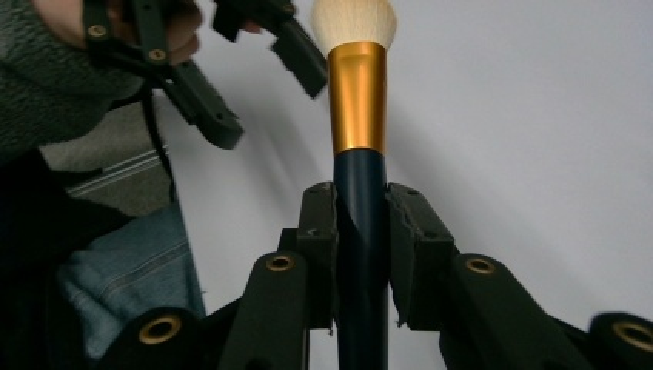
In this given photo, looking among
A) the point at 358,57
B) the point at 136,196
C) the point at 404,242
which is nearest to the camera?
the point at 404,242

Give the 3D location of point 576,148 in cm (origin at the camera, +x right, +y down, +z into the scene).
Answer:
(17.5, -2.5, 23.2)

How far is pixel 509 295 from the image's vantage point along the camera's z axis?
5.8 centimetres

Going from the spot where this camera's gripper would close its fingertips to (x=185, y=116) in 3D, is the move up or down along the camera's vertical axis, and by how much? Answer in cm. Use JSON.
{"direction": "up", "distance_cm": 3.8}

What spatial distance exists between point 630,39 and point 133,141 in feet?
3.975

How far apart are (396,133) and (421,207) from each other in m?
0.192

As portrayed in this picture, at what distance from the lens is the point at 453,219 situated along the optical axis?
0.711 feet

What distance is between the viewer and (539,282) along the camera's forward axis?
186mm

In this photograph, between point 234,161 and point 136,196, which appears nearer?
point 234,161

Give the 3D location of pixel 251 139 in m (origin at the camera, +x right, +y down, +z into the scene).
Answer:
(-0.064, -0.039, 0.288)

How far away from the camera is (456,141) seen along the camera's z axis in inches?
9.94

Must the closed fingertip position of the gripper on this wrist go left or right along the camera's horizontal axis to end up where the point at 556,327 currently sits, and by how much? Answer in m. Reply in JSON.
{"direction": "right", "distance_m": 0.027}

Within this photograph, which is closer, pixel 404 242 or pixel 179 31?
pixel 404 242

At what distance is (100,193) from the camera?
0.992 meters

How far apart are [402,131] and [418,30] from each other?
0.463 ft

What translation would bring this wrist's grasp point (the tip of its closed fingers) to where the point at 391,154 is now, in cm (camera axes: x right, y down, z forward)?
(4.1, -2.9, 14.2)

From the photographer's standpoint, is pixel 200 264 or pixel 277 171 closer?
pixel 200 264

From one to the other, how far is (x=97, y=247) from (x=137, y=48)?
0.263 meters

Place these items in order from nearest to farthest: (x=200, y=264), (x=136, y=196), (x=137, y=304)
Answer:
1. (x=200, y=264)
2. (x=137, y=304)
3. (x=136, y=196)

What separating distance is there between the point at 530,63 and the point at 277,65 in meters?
0.233

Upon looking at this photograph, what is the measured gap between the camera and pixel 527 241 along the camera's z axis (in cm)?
20.1

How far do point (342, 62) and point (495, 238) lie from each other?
161 mm

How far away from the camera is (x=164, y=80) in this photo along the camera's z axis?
154 millimetres

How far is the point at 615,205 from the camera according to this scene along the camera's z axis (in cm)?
20.5

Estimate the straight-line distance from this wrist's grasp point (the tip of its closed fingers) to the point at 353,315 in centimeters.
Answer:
3.9

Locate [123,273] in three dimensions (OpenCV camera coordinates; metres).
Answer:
(-0.188, 0.083, 0.309)

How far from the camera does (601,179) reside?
21.6cm
